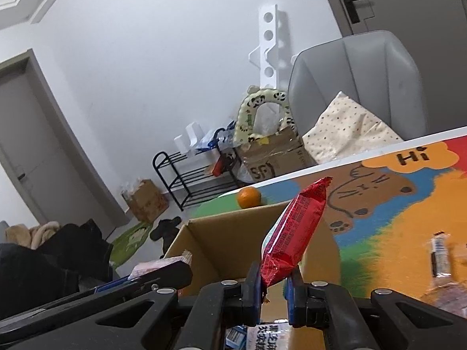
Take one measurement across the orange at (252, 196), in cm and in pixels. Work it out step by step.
True span ≈ 4.3 cm
Endpoints: (236, 199), (261, 195)
Span in pixels = sqrt((261 - 236)^2 + (199 - 195)^2) = 25 px
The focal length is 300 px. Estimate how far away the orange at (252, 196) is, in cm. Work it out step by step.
Distance = focal length * true span / span in pixels = 300 * 4.3 / 25 = 51.6 cm
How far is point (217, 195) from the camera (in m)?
2.344
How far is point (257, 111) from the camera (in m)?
1.669
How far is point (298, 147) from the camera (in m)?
1.769
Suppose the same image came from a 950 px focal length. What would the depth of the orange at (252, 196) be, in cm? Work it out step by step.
Distance = focal length * true span / span in pixels = 950 * 4.3 / 25 = 163.4 cm
